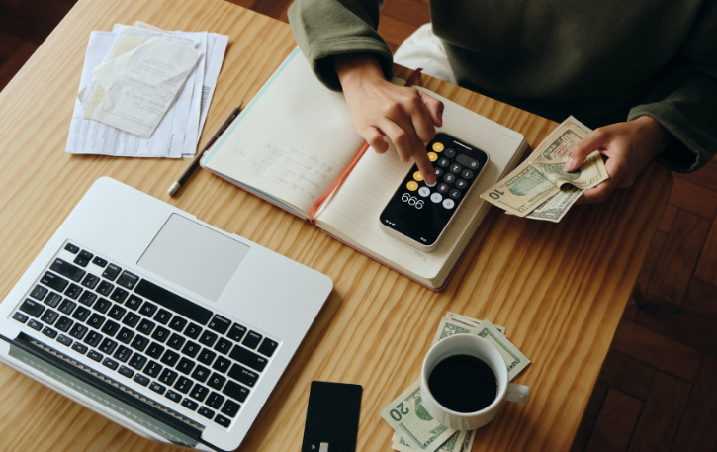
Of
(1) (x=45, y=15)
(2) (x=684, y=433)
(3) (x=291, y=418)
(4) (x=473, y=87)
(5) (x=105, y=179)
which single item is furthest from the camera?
(1) (x=45, y=15)

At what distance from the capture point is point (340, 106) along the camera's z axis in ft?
2.42

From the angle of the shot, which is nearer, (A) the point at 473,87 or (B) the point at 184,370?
(B) the point at 184,370

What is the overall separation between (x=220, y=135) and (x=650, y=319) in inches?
49.0

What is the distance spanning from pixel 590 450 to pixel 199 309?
3.58 feet

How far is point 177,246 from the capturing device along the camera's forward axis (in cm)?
66

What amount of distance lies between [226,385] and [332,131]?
37cm

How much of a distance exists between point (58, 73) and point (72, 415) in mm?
531

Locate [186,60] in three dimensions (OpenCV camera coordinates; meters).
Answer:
(-0.28, -0.27, 0.79)

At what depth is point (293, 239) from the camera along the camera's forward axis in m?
0.68

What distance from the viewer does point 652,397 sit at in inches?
50.3

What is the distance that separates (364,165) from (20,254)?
487 mm

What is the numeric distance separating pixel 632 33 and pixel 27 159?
92 cm

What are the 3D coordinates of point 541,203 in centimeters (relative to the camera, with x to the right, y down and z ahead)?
(23, -3, 61)

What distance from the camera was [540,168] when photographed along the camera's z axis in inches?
25.5

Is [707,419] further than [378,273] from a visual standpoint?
Yes

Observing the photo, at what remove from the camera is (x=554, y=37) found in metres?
0.78

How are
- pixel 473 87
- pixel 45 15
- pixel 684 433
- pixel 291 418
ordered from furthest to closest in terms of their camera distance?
pixel 45 15
pixel 684 433
pixel 473 87
pixel 291 418

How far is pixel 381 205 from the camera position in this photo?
0.65 m

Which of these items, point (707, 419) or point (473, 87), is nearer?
point (473, 87)

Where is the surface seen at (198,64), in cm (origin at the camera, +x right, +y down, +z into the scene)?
(-26, -26, 79)

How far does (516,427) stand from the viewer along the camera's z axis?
555 mm

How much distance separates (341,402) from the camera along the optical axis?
581 millimetres
